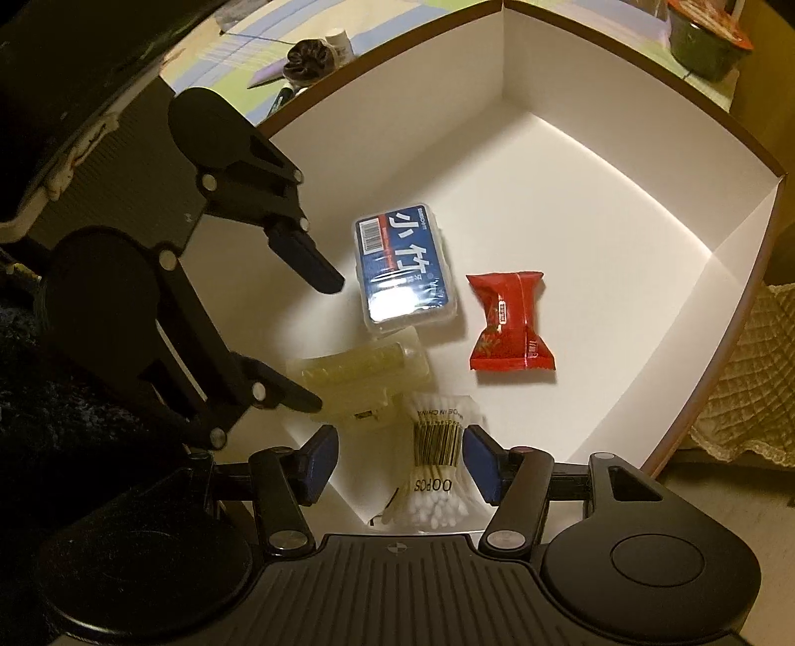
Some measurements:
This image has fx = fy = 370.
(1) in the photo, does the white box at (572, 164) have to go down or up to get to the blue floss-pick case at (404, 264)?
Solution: down
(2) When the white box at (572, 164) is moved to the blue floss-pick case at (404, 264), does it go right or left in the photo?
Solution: left
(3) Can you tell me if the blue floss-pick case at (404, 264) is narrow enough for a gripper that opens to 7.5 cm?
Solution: yes
